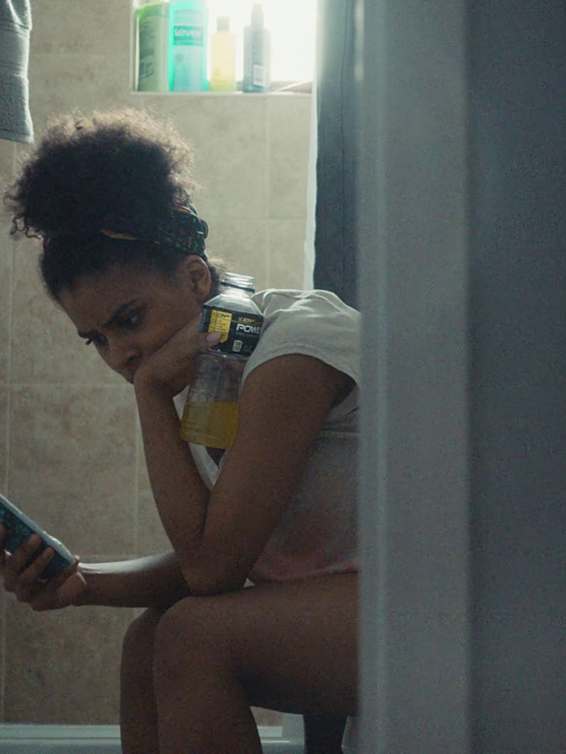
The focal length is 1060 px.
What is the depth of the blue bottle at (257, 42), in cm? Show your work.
Edges: (256, 3), (256, 92)
Physical size ≈ 19.3 cm
Size in the image = 92 − 3 = 89 px
Depth = focal length × physical size ÷ size in the image = 1060 × 19.3 ÷ 89 = 229.9 cm
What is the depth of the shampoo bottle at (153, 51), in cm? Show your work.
Edges: (152, 0), (151, 92)
Physical size ≈ 19.8 cm
Size in the image = √((152 − 151)² + (92 − 0)²) = 92 px
Depth = focal length × physical size ÷ size in the image = 1060 × 19.8 ÷ 92 = 228.1 cm
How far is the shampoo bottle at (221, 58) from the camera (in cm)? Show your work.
Edges: (223, 16), (223, 92)
Physical size ≈ 16.5 cm
Size in the image = 92 − 16 = 76 px
Depth = focal length × physical size ÷ size in the image = 1060 × 16.5 ÷ 76 = 230.1 cm
